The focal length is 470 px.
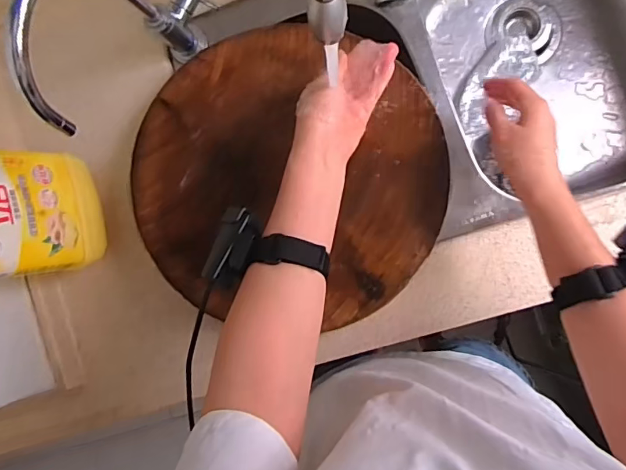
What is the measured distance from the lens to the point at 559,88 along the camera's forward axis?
2.285 ft

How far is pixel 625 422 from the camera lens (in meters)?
0.341

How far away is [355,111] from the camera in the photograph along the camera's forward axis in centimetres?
47.1

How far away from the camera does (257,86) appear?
1.852 ft

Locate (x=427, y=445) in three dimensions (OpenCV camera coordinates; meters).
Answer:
(0.069, 0.127, 0.282)

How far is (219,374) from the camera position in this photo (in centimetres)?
36.1

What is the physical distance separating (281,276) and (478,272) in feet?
0.926

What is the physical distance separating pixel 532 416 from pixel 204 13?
573mm

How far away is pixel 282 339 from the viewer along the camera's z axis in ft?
1.202

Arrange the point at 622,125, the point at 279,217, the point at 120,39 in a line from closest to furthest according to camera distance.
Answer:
the point at 279,217, the point at 120,39, the point at 622,125

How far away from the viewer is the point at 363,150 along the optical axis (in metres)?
0.542

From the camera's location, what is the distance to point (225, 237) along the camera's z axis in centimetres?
42.3

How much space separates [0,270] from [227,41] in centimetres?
36.7

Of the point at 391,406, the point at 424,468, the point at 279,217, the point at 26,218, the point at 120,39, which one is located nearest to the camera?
the point at 424,468

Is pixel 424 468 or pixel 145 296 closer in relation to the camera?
pixel 424 468

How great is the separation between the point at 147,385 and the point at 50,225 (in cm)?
23.2

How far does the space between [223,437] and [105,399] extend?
14.84 inches

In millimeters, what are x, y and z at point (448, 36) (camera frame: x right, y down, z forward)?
(212, -310, 728)

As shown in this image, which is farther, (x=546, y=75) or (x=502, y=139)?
(x=546, y=75)

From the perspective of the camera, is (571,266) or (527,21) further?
(527,21)

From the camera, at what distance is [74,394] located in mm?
614

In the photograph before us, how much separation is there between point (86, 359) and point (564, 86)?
2.558 feet

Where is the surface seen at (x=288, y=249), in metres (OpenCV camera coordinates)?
(-0.021, 0.013, 0.393)
